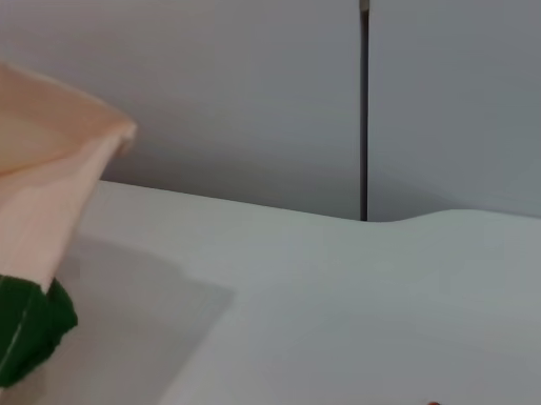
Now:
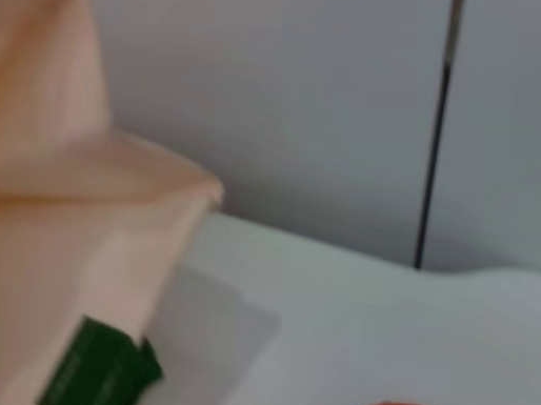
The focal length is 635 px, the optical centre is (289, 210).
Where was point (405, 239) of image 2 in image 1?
[350, 195]
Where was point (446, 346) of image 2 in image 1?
[396, 290]
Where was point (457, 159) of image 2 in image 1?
[386, 103]
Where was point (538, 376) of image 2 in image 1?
[485, 307]
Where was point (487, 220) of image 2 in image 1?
[424, 163]
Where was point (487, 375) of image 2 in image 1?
[437, 311]
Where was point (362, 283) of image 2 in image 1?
[311, 241]
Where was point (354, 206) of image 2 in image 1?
[296, 167]
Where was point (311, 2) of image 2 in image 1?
out of view
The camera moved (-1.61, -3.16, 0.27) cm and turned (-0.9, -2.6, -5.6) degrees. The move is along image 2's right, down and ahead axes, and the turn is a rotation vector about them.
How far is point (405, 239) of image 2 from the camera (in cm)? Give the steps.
Match in image 1: (350, 195)
Lens distortion: small
With the camera's turn undone = (350, 195) rotated by (0.9, 2.6, 5.6) degrees = (381, 192)
Parallax in y = 192 - 239 = -47 px
Pixels from centre = 192 - 210 = -18 px
Depth = (focal length * move down - pixels from centre * move ahead) / parallax = (635 * (-3.16) - (-18) * 0.27) / (-47) = (-2006.6 - (-4.86)) / (-47) = -2001.74 / (-47) = 42.6 cm
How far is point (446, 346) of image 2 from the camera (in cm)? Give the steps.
Match in image 1: (396, 290)
Lens distortion: small
With the camera's turn undone = (396, 290) rotated by (0.9, 2.6, 5.6) degrees = (418, 292)
Parallax in y = 292 - 346 = -54 px
Pixels from centre = 292 - 210 = 82 px
Depth = (focal length * move down - pixels from centre * move ahead) / parallax = (635 * (-3.16) - 82 * 0.27) / (-54) = (-2006.6 - 22.14) / (-54) = -2028.74 / (-54) = 37.6 cm
